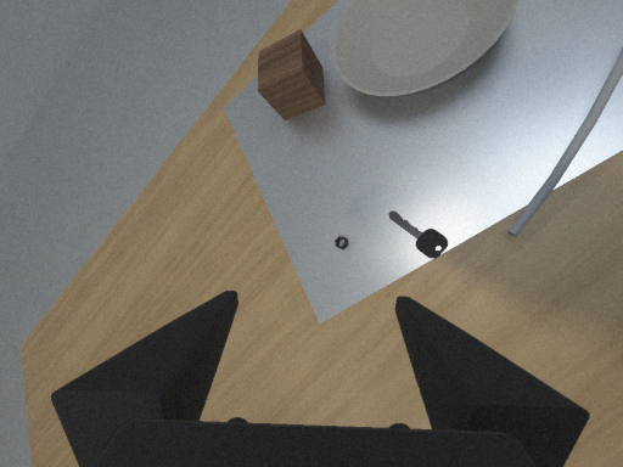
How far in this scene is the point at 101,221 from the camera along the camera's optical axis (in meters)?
2.18

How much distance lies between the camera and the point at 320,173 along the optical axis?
26.3cm

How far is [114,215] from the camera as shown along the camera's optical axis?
2111 millimetres

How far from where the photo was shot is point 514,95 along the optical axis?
20.3cm

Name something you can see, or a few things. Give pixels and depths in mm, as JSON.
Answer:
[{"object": "nut", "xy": [337, 242], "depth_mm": 234}, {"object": "block", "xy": [291, 77], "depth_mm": 246}, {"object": "key", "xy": [424, 238], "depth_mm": 204}, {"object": "plate", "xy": [414, 41], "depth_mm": 246}]

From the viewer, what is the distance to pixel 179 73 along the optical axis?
2.18 meters

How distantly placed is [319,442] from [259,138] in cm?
30.0

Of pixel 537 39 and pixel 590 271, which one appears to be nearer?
pixel 590 271

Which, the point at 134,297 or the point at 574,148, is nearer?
the point at 574,148

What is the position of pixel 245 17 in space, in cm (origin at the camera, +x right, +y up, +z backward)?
(-45.5, 148.2, -196.0)

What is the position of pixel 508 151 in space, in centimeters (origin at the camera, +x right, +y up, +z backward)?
(13.5, 5.6, -19.6)

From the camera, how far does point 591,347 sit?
0.15 metres

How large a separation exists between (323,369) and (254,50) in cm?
36.5

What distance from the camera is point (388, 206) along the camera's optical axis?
0.23 meters

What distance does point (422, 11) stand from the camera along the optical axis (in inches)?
9.82

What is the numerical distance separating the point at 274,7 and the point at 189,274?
2139 millimetres

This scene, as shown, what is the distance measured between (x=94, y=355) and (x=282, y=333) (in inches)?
10.86

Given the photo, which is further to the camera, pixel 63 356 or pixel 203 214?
pixel 63 356
